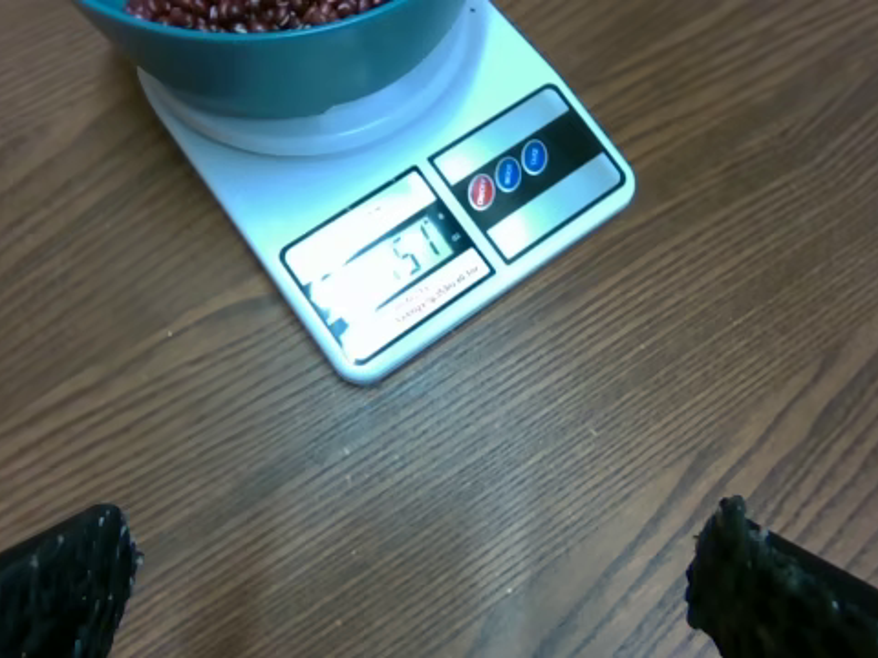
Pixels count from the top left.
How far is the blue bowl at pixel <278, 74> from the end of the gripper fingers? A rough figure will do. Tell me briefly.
Estimated at 15 centimetres.
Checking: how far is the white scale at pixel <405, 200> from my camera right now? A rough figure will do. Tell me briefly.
About 24 centimetres from the camera.
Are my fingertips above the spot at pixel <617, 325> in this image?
No.
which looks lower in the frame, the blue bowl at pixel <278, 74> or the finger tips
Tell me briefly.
The finger tips are lower in the frame.
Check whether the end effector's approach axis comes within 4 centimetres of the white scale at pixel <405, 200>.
Yes.
